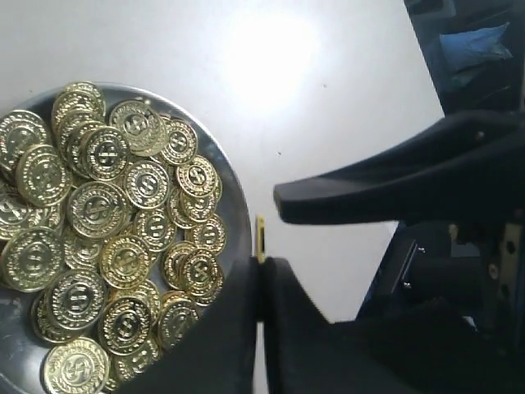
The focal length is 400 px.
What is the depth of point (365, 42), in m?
0.60
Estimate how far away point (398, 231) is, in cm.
56.3
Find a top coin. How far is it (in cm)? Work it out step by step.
Position in the image: (195, 176)
Endpoints: (188, 162), (207, 194)
Span in pixels = sqrt((207 - 188)^2 + (194 - 162)^2) = 37 px
Physical span ≈ 2.8 cm
Depth = focal length * physical span / span in pixels = 400 * 2.8 / 37 = 30.3 cm
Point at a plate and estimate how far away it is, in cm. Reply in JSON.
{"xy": [25, 352], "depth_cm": 20.7}
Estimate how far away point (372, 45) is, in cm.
61.2
